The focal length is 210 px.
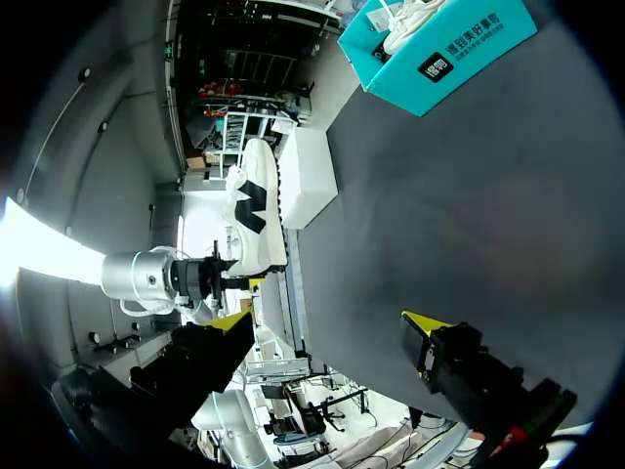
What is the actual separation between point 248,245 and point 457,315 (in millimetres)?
410

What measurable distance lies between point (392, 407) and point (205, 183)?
5.731 metres

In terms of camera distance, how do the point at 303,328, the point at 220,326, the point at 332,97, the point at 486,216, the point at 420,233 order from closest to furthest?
the point at 220,326, the point at 486,216, the point at 420,233, the point at 303,328, the point at 332,97

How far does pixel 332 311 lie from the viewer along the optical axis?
764 mm

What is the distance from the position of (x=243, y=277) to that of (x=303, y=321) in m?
0.819

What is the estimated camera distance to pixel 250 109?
2767mm

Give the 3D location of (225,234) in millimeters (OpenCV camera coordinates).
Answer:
(-2294, -121, 4211)

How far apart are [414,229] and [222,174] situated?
5120 mm

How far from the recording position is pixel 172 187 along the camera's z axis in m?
4.109

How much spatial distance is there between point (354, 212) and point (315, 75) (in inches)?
137.59

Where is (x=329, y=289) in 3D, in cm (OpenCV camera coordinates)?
(0.9, 19.2, 78.5)

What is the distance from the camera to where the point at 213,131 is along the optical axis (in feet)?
9.501

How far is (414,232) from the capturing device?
16.32 inches

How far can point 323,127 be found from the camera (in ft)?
8.303

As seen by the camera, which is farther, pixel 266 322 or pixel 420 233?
pixel 266 322

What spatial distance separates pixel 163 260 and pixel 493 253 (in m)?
0.574

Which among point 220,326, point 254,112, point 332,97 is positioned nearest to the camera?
point 220,326

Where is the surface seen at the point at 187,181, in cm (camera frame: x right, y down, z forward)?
(-368.2, -155.2, 431.6)

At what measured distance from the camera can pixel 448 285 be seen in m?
0.334

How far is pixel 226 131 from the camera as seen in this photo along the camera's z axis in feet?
9.815

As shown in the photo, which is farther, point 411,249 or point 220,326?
point 411,249

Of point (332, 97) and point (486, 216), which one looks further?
point (332, 97)

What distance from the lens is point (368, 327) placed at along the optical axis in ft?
1.834
